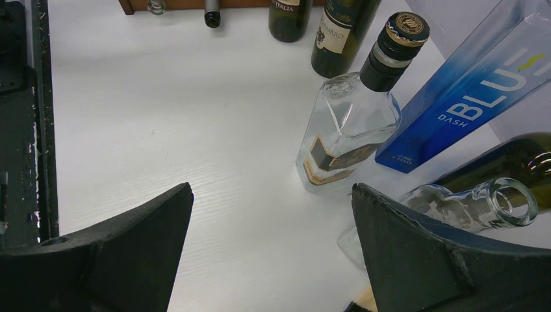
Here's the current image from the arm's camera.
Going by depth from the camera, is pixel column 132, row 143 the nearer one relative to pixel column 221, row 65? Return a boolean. true
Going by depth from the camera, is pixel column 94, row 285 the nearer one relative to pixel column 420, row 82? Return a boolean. true
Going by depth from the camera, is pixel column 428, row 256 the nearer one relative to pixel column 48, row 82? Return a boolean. true
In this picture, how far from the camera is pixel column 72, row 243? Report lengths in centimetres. 7 cm
